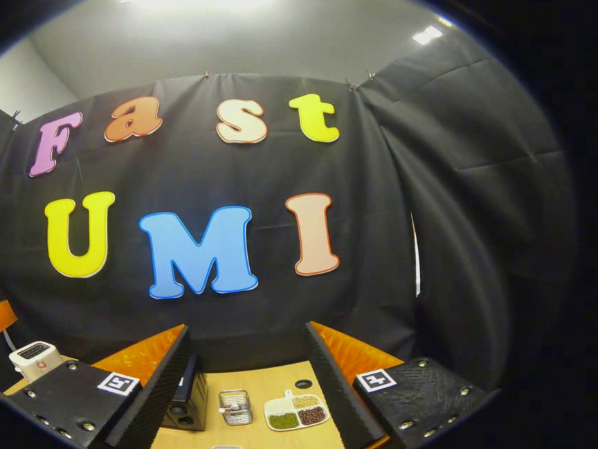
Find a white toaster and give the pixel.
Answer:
[34,359]

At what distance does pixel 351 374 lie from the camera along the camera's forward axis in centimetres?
7.9

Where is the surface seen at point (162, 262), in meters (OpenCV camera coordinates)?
(-0.411, 0.134, 0.577)

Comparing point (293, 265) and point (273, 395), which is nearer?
point (273, 395)

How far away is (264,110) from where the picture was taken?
2.641ft

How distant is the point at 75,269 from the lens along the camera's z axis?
1.376ft

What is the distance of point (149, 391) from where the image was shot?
4.8cm

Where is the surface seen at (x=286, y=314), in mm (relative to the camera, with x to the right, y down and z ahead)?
(-28, 346, 699)

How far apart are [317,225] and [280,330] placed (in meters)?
0.43

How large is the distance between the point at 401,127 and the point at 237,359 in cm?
123.7

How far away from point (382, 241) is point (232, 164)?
0.65m

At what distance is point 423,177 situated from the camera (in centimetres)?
77.5

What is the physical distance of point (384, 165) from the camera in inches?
35.49

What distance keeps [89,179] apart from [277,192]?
667 millimetres

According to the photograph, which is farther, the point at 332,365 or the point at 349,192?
the point at 349,192

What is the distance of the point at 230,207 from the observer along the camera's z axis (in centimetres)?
68.6

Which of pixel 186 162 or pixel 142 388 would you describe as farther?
pixel 186 162

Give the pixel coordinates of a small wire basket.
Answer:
(236,406)

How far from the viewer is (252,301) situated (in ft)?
2.19
